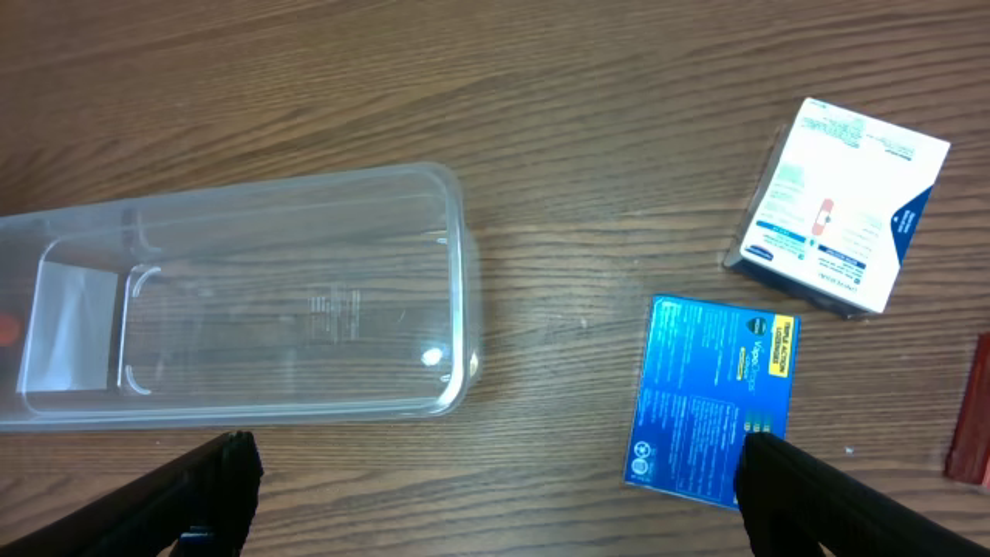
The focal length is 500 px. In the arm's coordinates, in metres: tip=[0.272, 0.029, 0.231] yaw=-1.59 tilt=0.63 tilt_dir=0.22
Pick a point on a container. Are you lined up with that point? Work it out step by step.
Container: pixel (263, 302)
Going straight down, the gripper lands at: (554, 395)
Gap right in the image ≈ -0.221 m
Gap up in the image ≈ 0.065 m
Image right, in the arm's axes = (cos(yaw), sin(yaw)) = (cos(-1.59), sin(-1.59)) = (-0.019, -1.000)
Image up, in the arm's axes = (-sin(yaw), cos(yaw)) = (1.000, -0.019)
Move = gap right * image right + gap up * image up = -0.221 * (-0.019, -1.000) + 0.065 * (1.000, -0.019) = (0.069, 0.220) m
Goal = tip + move = (0.272, 0.029) + (0.069, 0.220) = (0.341, 0.249) m
Distance to move = sqrt(0.069^2 + 0.220^2) = 0.231 m
Lined up (within 0.02 m)? 0.231 >= 0.02, so no
